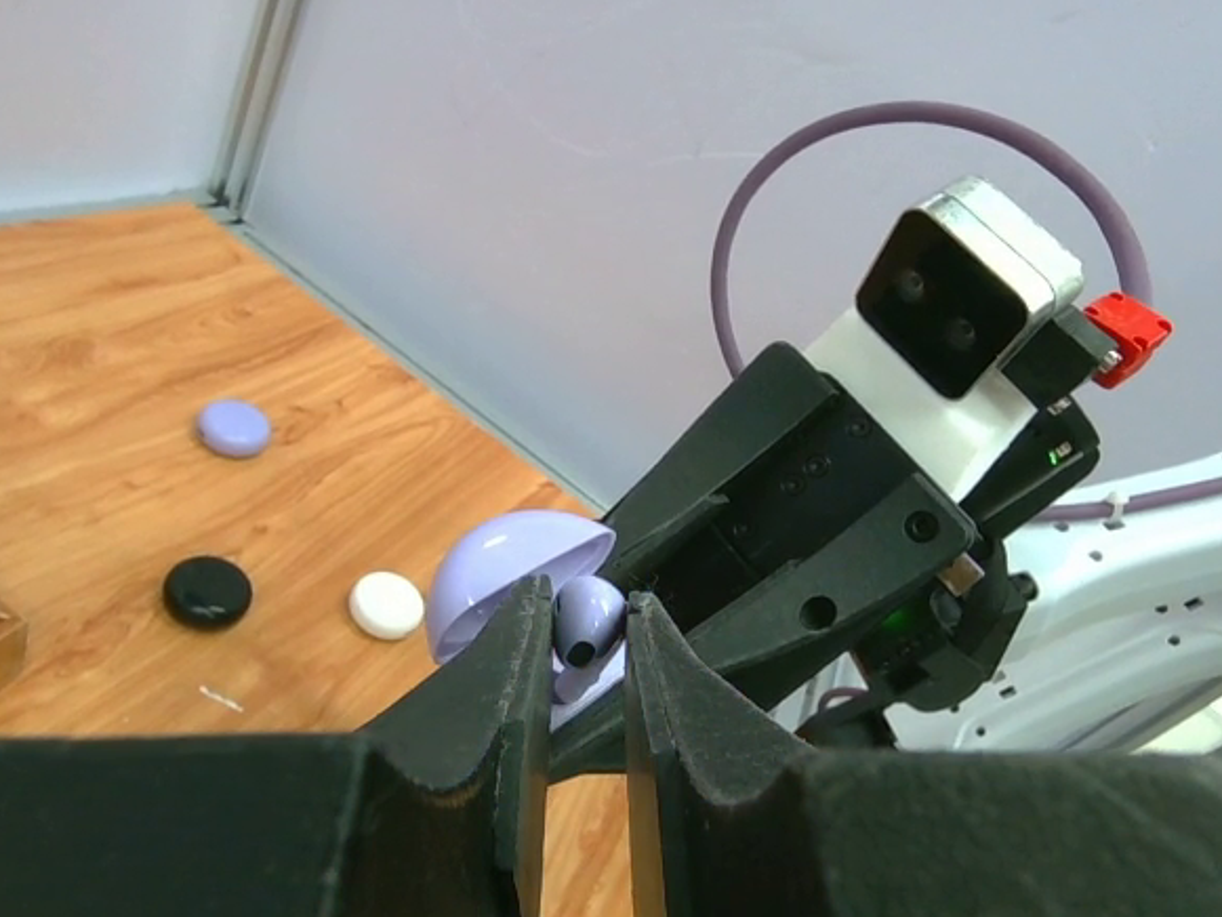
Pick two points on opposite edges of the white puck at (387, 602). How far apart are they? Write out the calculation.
Real size ≈ 4.4 cm
Edge pixels: (387, 573), (387, 638)
Size in pixels = 638 − 573 = 65 px
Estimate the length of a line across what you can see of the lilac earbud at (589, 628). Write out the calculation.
Real size ≈ 1.5 cm
Edge pixels: (589, 575), (589, 663)
Size in pixels = 663 − 575 = 88 px
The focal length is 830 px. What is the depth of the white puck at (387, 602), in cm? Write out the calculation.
Distance from the camera = focal length × real size / size in pixels = 830 × 4.4 / 65 = 56.2 cm
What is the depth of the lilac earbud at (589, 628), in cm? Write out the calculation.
Distance from the camera = focal length × real size / size in pixels = 830 × 1.5 / 88 = 14.1 cm
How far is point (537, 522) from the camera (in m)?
0.165
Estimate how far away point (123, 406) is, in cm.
56.7
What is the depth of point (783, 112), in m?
0.660
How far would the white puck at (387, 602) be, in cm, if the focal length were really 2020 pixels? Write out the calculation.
Distance from the camera = focal length × real size / size in pixels = 2020 × 4.4 / 65 = 136.7 cm
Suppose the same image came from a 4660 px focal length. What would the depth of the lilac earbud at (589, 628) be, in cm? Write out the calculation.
Distance from the camera = focal length × real size / size in pixels = 4660 × 1.5 / 88 = 79.4 cm
